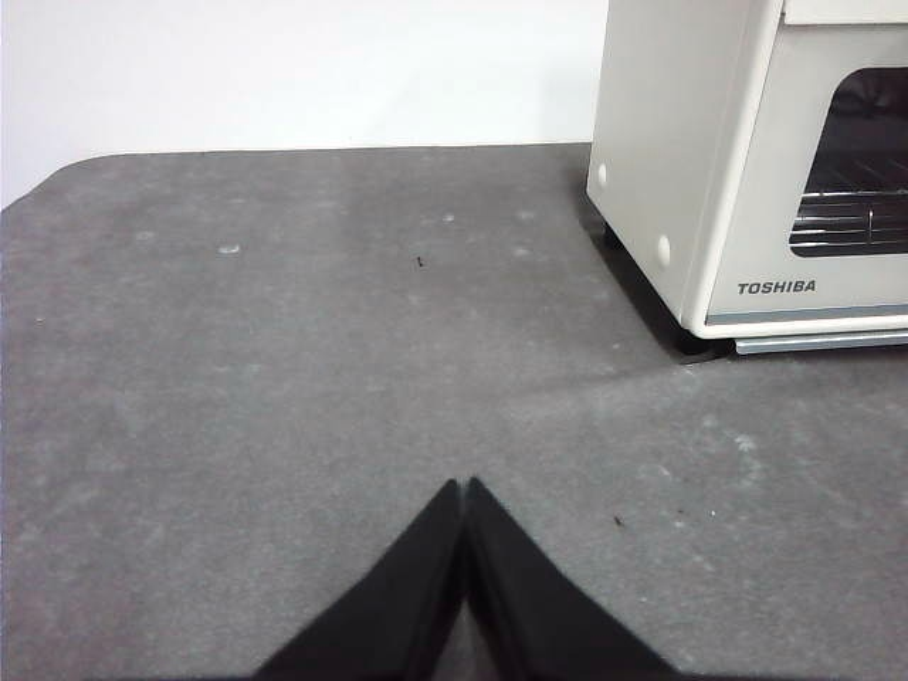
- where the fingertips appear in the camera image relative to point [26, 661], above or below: above
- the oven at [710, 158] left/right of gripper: right
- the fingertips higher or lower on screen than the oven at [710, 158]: lower
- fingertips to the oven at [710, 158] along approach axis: 21.0 cm
